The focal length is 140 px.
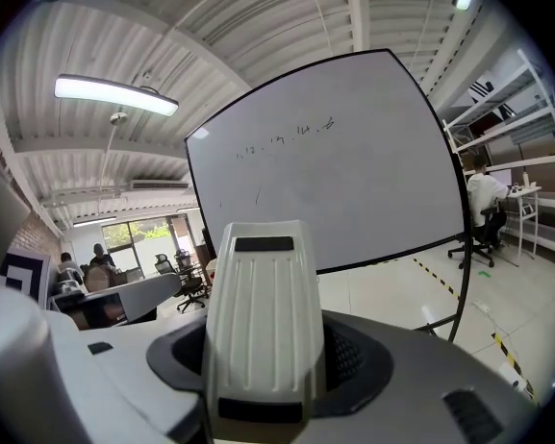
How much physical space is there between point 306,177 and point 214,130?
1.786 feet

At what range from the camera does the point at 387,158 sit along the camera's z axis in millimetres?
441

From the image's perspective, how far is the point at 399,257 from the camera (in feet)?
1.51

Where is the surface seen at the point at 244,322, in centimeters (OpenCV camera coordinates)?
(-1.6, 5.2, 6.3)

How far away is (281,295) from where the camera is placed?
0.07 m

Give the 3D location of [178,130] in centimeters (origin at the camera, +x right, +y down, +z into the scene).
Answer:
(-154.5, -150.1, 182.9)

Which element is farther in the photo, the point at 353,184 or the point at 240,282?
the point at 353,184

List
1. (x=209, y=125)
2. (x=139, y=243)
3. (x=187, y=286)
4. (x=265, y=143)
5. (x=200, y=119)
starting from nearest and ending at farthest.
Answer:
(x=265, y=143) → (x=209, y=125) → (x=200, y=119) → (x=187, y=286) → (x=139, y=243)

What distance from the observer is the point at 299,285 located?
78 millimetres

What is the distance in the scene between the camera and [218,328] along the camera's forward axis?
0.06 meters

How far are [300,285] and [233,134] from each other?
74.3 cm

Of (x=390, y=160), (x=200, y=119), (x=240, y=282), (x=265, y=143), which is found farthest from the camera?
(x=200, y=119)

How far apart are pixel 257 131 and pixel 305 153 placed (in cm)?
24.1

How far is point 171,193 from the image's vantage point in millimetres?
3375

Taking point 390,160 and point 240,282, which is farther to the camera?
point 390,160

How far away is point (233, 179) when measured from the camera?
638 millimetres

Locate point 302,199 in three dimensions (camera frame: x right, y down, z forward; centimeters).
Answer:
(9.6, -8.7, 55.2)

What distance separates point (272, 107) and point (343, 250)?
66.6 centimetres

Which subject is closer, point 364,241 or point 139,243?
point 364,241

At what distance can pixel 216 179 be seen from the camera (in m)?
0.67

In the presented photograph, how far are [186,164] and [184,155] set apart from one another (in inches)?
20.75

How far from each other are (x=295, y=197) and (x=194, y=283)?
327.4 centimetres

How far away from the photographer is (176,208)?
4301 mm
